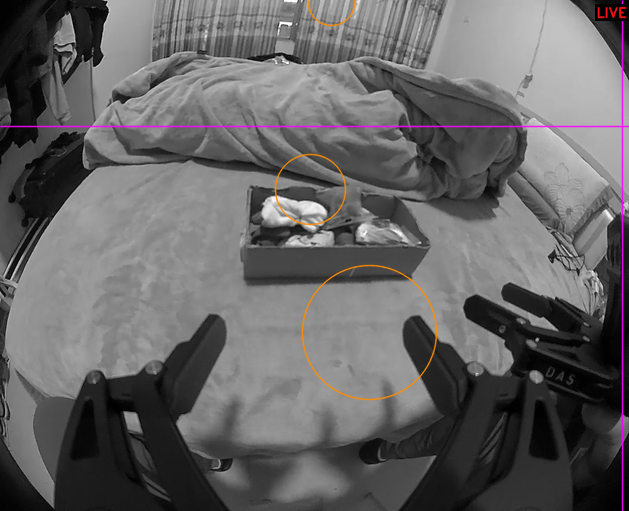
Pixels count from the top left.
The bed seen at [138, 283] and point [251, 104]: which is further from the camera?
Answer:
point [251, 104]
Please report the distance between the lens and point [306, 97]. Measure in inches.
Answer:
17.4 inches
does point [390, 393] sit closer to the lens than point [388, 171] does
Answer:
yes
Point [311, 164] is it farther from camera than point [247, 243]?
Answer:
yes
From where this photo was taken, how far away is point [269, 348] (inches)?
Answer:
10.0 inches
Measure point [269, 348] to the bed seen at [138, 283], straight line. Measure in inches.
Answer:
7.7 inches
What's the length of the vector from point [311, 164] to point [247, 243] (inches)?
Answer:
10.8 inches
